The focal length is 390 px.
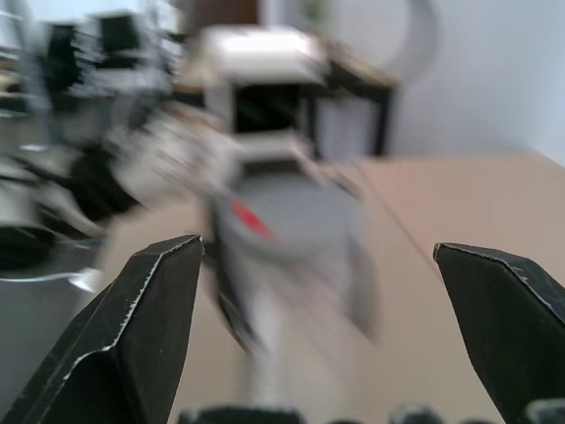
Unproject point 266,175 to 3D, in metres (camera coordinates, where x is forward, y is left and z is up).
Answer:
(0.175, 0.007, 0.016)

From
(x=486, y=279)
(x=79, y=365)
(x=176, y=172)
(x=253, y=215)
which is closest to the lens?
(x=79, y=365)

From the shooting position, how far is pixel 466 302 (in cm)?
8.7

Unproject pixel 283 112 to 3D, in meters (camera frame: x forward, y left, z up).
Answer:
(0.187, -0.001, 0.048)

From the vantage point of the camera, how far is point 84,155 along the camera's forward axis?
0.288 m

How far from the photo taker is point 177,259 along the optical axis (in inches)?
3.30

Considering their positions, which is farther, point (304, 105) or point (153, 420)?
point (304, 105)

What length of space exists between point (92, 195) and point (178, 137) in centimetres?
7.8

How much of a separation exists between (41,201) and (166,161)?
0.097m

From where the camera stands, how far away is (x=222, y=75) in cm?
17.0

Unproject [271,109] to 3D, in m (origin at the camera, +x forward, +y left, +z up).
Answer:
(0.185, 0.005, 0.049)

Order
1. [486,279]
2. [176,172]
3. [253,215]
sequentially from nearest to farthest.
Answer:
[486,279] < [253,215] < [176,172]

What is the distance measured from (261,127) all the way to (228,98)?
0.022 m

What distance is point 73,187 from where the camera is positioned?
0.284 metres

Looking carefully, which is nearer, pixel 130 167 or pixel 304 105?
pixel 304 105

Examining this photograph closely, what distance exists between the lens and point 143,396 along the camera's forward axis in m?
0.064

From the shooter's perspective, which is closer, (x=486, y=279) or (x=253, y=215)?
(x=486, y=279)

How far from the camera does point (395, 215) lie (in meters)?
0.572

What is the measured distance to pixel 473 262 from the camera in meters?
0.085

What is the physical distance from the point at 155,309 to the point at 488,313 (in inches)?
2.59

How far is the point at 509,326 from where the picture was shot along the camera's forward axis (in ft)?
0.237

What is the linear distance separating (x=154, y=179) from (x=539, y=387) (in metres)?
0.267
